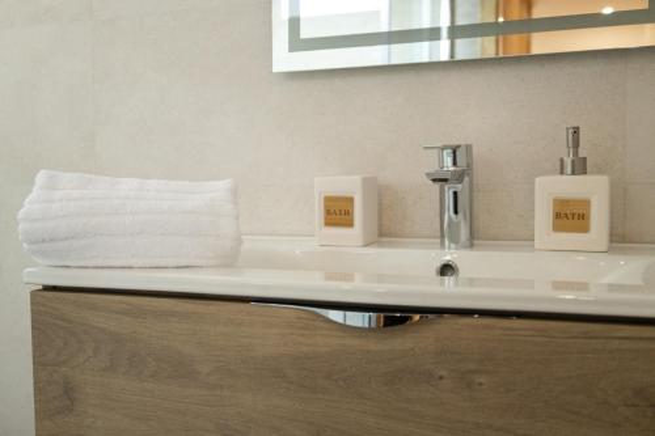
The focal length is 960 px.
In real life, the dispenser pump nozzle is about 0.2 feet long.
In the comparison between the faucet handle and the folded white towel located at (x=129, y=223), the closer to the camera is the folded white towel.
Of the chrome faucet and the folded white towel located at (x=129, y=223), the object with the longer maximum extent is the folded white towel.
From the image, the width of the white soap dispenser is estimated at 0.3 feet.
